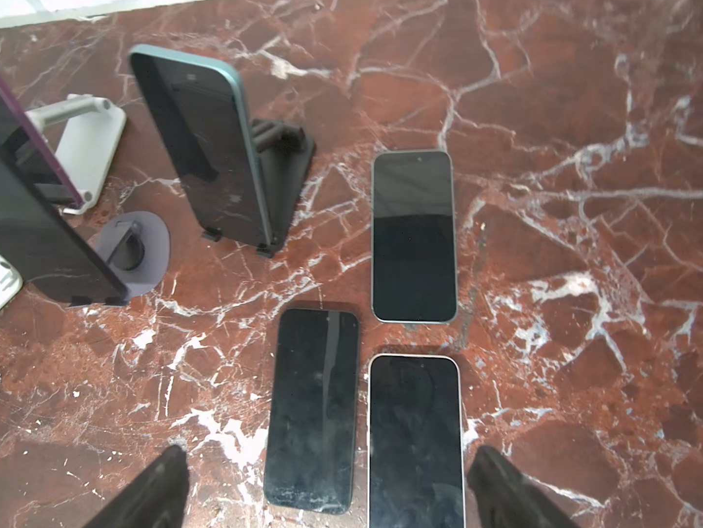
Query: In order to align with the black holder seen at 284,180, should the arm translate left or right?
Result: Left.
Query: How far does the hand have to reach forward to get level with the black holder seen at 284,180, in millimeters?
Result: Roughly 260 millimeters.
